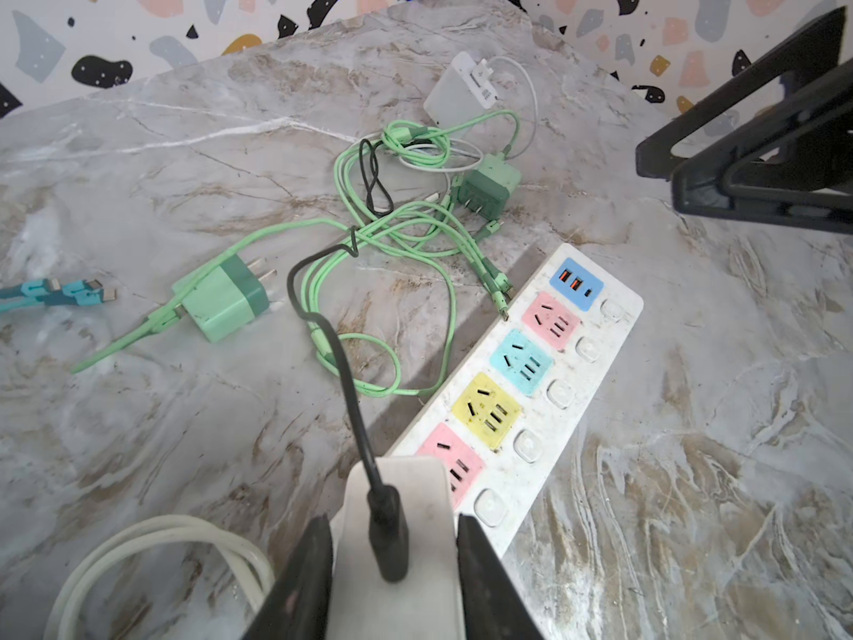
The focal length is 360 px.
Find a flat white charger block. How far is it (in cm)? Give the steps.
Pixel: (458, 94)
Opposite edges: (428, 115), (475, 80)
Size in the image = sqrt((475 - 428)**2 + (115 - 80)**2) = 59 px
True size ~ 5.5 cm
Depth = focal length * true size / size in the image = 360 * 5.5 / 59 = 33.6 cm
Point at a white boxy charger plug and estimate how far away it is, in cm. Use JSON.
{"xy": [425, 488], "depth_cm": 10.5}
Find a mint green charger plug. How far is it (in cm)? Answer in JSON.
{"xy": [220, 305], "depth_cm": 22.5}
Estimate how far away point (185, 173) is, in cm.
29.9
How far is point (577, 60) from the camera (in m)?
0.487
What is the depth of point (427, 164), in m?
0.339
